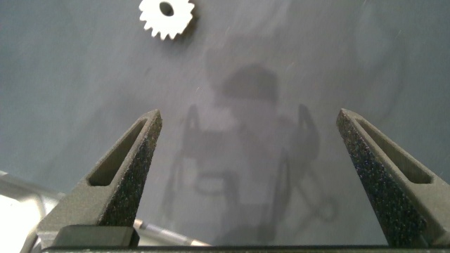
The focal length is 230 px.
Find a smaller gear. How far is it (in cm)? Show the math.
Pixel: (166, 14)
Endpoints: (140, 20), (190, 20)
Span in the image = 190 - 140 = 50 px
Actual span ~ 4.1 cm
Distance from the camera = focal length * actual span / span in the image = 230 * 4.1 / 50 = 18.9 cm
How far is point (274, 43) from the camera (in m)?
0.205
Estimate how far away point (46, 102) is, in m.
0.232
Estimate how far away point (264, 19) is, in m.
0.201
